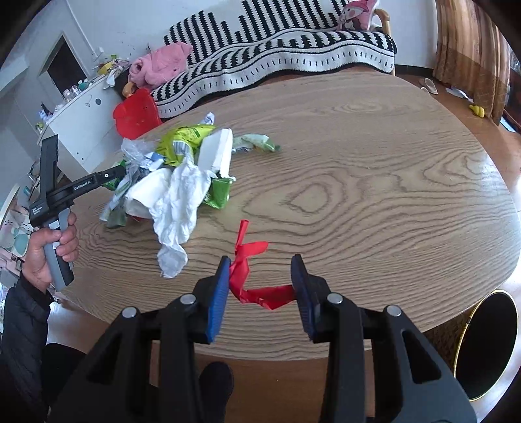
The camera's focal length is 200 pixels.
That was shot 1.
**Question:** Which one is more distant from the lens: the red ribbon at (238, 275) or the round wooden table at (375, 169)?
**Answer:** round wooden table

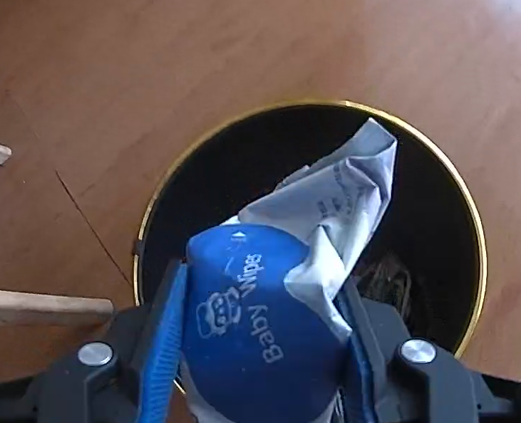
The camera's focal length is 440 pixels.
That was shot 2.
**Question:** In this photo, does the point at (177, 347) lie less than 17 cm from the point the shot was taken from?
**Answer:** yep

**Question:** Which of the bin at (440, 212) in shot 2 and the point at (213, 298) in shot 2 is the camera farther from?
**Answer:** bin at (440, 212) in shot 2

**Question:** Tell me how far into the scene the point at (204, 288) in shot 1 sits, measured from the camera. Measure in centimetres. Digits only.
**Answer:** 8.5

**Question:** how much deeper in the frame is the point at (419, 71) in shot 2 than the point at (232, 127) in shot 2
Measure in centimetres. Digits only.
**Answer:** 26.5

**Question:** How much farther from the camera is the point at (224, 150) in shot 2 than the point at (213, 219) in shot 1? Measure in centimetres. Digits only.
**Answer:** 11.6

